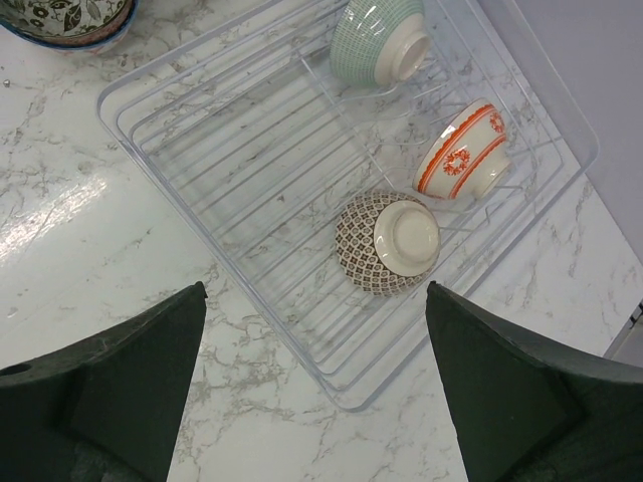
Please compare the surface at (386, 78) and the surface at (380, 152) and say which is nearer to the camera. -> surface at (386, 78)
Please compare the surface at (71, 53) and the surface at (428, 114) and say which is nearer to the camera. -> surface at (71, 53)
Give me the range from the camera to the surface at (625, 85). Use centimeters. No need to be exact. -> 47
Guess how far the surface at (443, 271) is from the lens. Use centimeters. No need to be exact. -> 48
